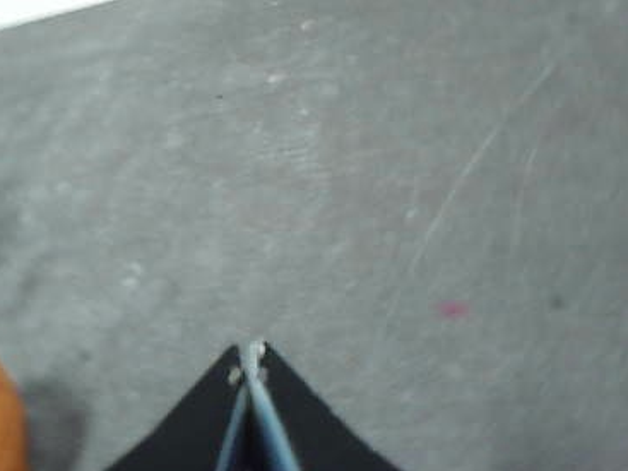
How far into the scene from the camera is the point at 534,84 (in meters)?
0.43

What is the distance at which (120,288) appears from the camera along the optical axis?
372 millimetres

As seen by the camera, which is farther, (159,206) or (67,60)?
(67,60)

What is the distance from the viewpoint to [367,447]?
0.312ft

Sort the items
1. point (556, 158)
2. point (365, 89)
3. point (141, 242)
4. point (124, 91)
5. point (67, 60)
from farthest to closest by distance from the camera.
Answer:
point (67, 60) > point (124, 91) > point (365, 89) > point (141, 242) > point (556, 158)

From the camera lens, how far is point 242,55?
569 millimetres

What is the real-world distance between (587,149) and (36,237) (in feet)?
0.96

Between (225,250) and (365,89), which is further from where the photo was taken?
(365,89)

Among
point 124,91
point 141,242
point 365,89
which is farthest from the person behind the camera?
point 124,91

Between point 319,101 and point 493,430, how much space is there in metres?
0.27

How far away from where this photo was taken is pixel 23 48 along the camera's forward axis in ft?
2.37

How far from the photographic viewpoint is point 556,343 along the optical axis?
282 mm

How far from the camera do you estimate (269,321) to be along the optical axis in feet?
1.07

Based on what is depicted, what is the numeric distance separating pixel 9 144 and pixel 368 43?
0.27 m

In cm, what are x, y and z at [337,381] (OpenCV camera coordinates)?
(0.9, 5.4, 29.2)

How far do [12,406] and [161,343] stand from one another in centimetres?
7.4

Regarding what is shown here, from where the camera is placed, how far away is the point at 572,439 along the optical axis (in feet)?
0.82

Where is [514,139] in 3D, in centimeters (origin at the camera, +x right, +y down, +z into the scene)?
(9.8, -4.8, 39.0)

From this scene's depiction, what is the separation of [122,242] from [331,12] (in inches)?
11.06

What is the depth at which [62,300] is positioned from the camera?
37.6 cm

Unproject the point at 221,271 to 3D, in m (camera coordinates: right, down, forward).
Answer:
(-0.044, 0.017, 0.363)

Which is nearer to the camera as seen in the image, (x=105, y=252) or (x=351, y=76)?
(x=105, y=252)

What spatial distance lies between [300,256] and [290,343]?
56 mm
